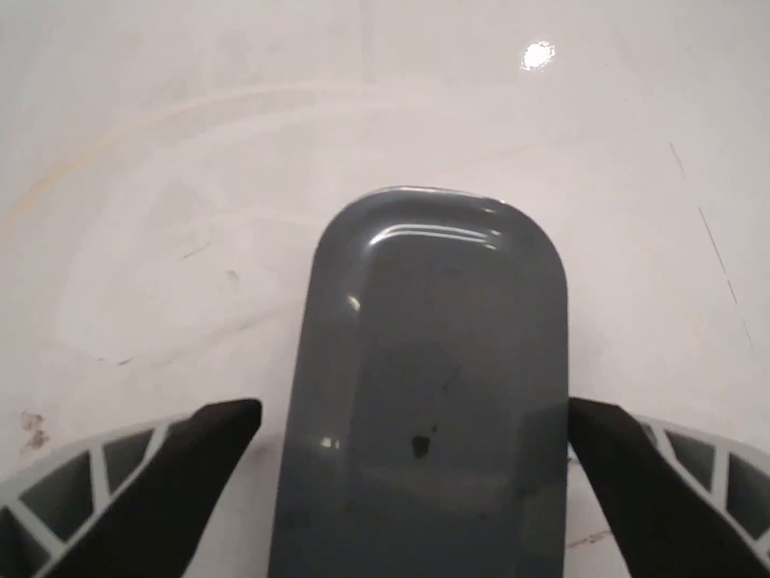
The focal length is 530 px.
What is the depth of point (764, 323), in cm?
15.3
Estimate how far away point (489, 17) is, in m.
0.173
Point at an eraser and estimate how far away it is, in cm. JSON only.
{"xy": [421, 481], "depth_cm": 9.5}
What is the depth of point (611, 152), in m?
0.163
